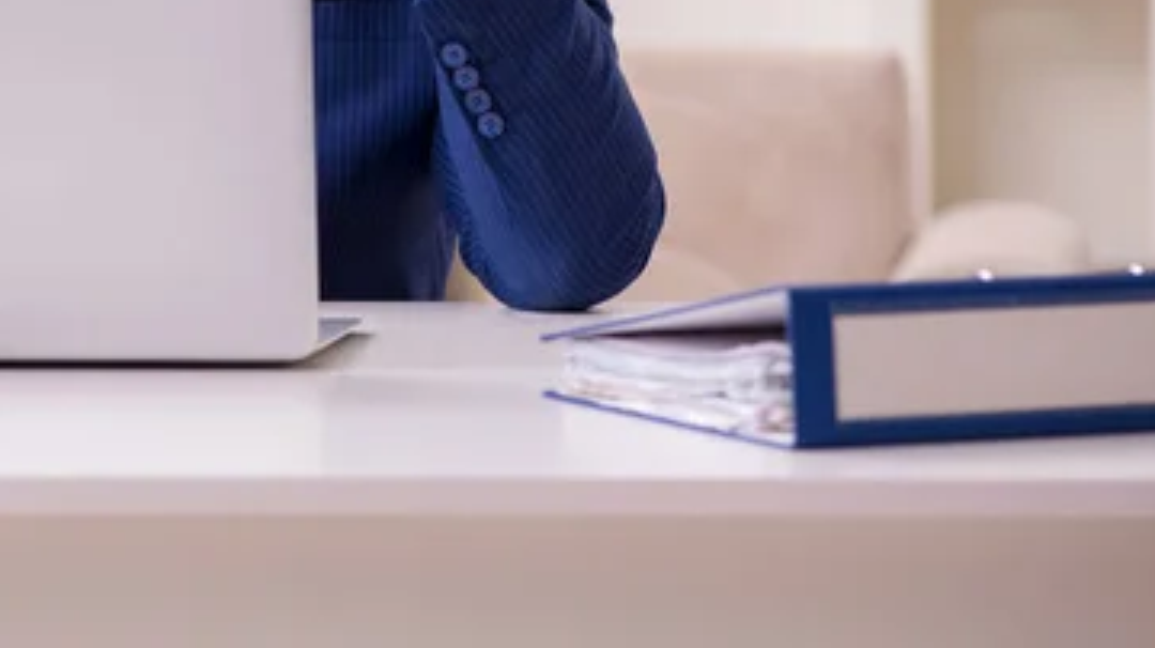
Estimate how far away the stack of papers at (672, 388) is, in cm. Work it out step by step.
Opposite edges: (557, 366), (792, 392)
Physical span ≈ 10.9 cm
Apparent span = √((792 - 557)² + (392 - 366)²) = 236 px
Focal length ≈ 3980 px
Distance = focal length · physical span / apparent span = 3980 · 10.9 / 236 = 183.8 cm
